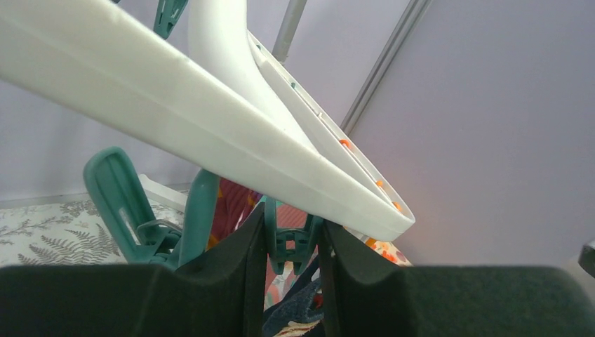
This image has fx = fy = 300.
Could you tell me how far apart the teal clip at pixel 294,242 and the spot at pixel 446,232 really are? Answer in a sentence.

The segment joining the teal clip at pixel 294,242 and the spot at pixel 446,232 has a length of 663 millimetres.

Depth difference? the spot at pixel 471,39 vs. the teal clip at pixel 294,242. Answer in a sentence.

From the camera, the spot at pixel 471,39 is more distant than the teal clip at pixel 294,242 by 499 millimetres.

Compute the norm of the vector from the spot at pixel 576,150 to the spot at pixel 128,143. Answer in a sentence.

The segment joining the spot at pixel 576,150 and the spot at pixel 128,143 has a length of 793 millimetres.

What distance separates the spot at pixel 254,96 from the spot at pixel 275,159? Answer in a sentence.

Going straight from the spot at pixel 254,96 to the spot at pixel 275,159 covers 18 millimetres.

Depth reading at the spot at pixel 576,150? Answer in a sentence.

From where the picture was taken, the spot at pixel 576,150 is about 519 millimetres away.

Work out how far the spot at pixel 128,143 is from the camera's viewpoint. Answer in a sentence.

The camera sees the spot at pixel 128,143 at a depth of 542 millimetres.

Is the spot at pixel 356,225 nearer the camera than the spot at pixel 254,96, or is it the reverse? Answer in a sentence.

Of the spot at pixel 356,225 and the spot at pixel 254,96, the camera is closer to the spot at pixel 254,96.

